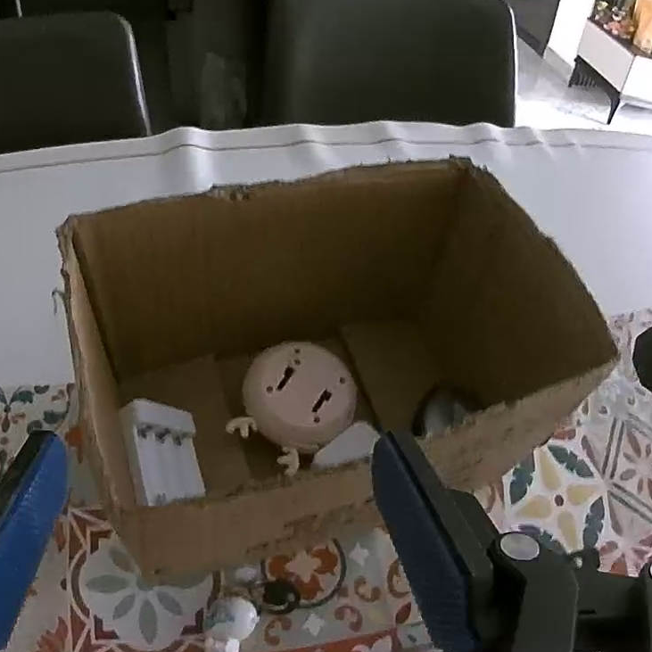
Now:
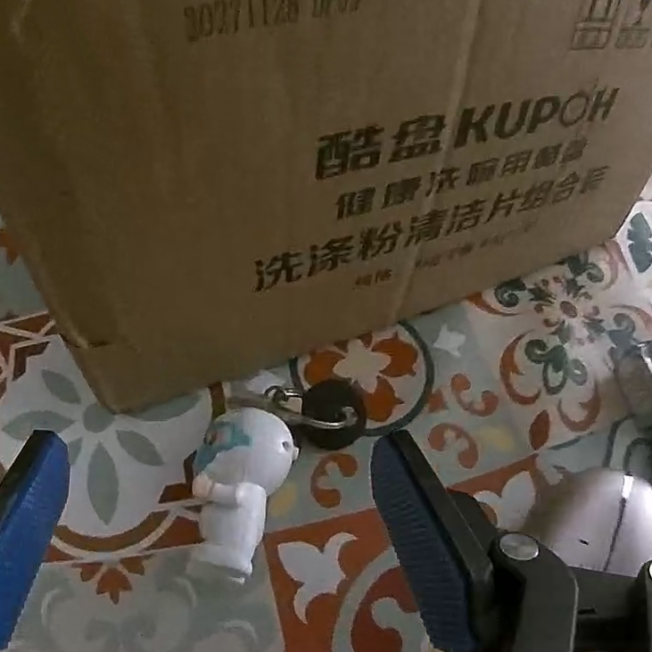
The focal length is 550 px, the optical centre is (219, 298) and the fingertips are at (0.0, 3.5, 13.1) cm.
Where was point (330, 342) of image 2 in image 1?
[286, 551]
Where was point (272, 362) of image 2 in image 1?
[251, 560]
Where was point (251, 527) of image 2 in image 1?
out of view
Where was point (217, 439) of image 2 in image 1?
[217, 615]
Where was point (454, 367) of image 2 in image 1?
[358, 571]
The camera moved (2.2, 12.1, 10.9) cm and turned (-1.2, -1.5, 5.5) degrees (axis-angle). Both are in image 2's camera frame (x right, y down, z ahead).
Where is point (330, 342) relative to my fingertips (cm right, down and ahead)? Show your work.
Same point in image 1: (286, 551)
Lens distortion: too large to triangulate
Depth by eye: about 18.1 cm
Right of the camera = (x - centre x) * depth / focal length = (330 - 219) * 18.1 / 550 = 3.7 cm
Down from the camera = (y - centre y) * depth / focal length = (342 - 298) * 18.1 / 550 = 1.4 cm
From the fingertips = (right, down, depth) - fingertips = (3.7, 1.4, 18.1) - (0.0, 3.5, 13.1) = (3.7, -2.1, 5.0) cm
Between the fingers? no
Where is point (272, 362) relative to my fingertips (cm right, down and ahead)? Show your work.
Same point in image 1: (251, 560)
Lens distortion: too large to triangulate
Depth by eye: about 18.0 cm
Right of the camera = (x - centre x) * depth / focal length = (272 - 219) * 18.0 / 550 = 1.7 cm
Down from the camera = (y - centre y) * depth / focal length = (362 - 298) * 18.0 / 550 = 2.1 cm
From the fingertips = (right, down, depth) - fingertips = (1.7, 2.1, 18.0) - (0.0, 3.5, 13.1) = (1.7, -1.4, 4.9) cm
Between the fingers? no
